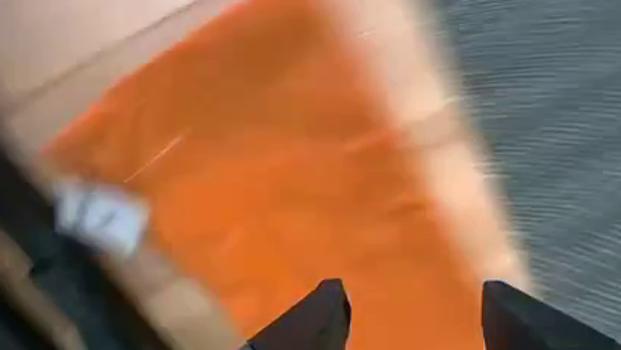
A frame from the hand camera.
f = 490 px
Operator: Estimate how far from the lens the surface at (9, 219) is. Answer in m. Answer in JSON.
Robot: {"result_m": 0.24}
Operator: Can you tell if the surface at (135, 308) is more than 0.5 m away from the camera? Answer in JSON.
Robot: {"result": false}
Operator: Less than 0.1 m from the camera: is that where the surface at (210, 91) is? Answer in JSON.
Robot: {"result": false}
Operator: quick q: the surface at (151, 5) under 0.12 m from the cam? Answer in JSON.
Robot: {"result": false}
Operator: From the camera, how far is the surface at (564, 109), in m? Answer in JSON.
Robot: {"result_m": 0.22}
